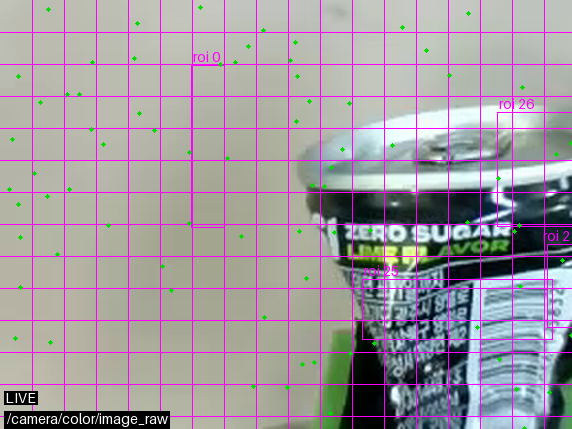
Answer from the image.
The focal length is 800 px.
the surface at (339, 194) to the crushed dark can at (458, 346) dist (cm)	3
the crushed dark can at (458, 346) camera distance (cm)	11
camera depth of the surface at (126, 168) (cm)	30
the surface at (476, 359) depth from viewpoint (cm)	11
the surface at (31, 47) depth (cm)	28
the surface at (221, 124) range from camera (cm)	30
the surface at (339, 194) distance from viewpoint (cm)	11
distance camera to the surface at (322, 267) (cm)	32
